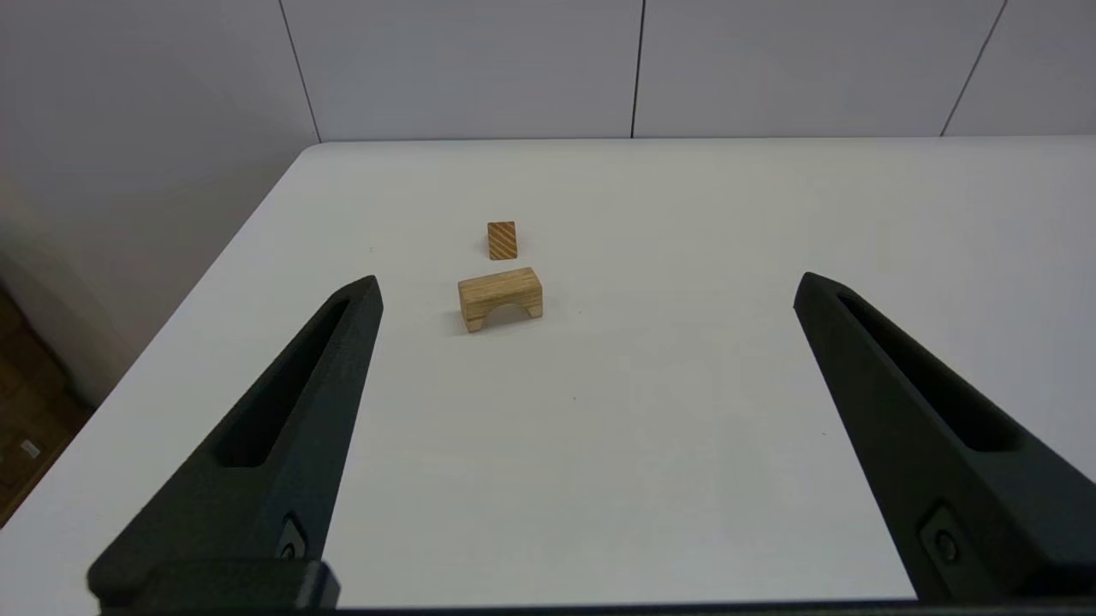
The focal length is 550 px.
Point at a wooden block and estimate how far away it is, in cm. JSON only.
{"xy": [508, 287], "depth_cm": 41.6}
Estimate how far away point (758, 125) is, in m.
0.689
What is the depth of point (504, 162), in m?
0.649
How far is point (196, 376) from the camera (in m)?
0.391
